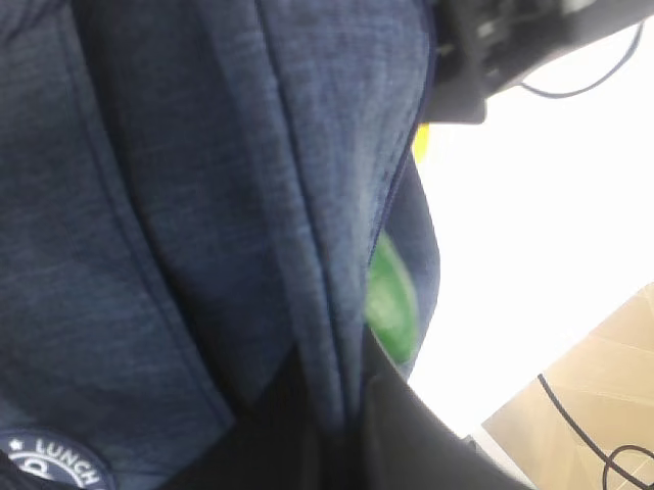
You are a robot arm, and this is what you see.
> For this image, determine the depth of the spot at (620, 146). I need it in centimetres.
About 39.3 centimetres
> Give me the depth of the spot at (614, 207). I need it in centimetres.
About 39.2 centimetres
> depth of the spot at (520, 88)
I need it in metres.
About 0.357 metres
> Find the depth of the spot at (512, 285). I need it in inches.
About 14.1 inches
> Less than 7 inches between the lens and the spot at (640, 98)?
No
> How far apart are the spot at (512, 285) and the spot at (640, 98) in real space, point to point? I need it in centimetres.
About 18.9 centimetres
